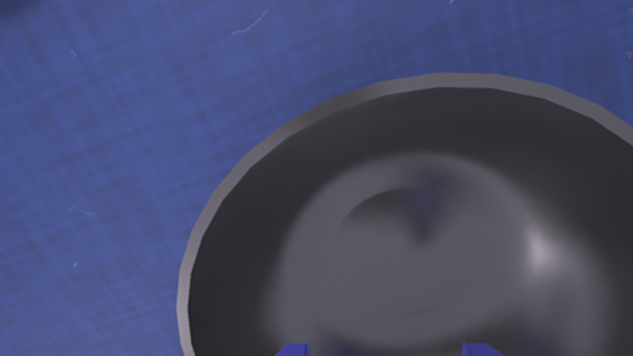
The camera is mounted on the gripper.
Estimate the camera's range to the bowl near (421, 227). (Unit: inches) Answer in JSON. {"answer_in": 5.6}
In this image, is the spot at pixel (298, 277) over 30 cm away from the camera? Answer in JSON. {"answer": false}
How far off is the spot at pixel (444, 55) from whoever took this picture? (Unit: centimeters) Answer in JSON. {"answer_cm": 12.6}
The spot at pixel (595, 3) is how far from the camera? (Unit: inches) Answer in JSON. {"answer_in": 4.7}
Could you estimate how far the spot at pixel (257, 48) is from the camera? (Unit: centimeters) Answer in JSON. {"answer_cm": 12.9}
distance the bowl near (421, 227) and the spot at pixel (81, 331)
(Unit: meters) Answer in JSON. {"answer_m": 0.153}
